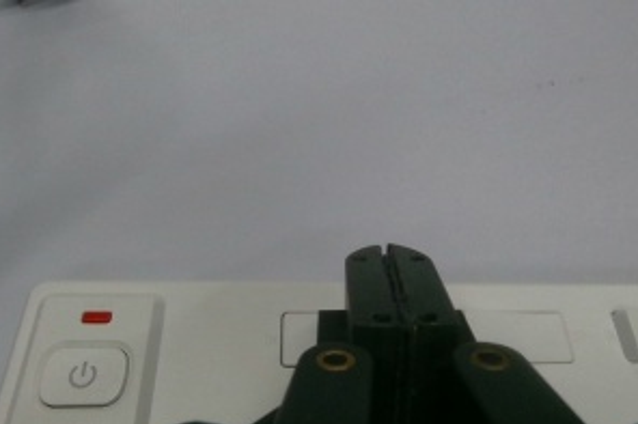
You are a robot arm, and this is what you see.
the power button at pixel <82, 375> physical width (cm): 1.8
